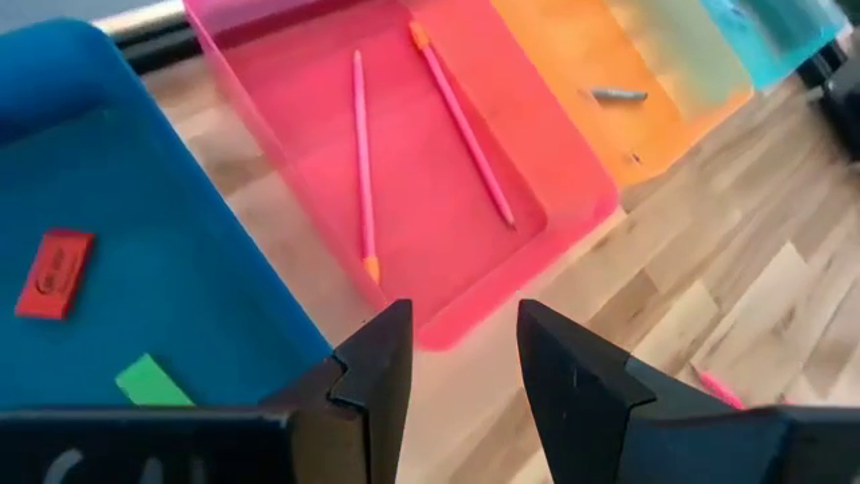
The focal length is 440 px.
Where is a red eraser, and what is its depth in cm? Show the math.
Location: (46, 296)
Endpoints: (39, 316), (70, 230)
Size in the image = sqrt((70 - 39)^2 + (316 - 230)^2) = 91 px
True size ≈ 4.7 cm
Distance from the camera = focal length * true size / size in the image = 440 * 4.7 / 91 = 22.7 cm
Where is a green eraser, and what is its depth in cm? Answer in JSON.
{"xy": [144, 382], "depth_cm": 23.6}
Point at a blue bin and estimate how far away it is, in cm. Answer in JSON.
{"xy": [183, 300], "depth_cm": 25.6}
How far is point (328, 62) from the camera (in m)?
0.32
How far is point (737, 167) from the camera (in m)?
0.46
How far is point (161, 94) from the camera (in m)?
0.28
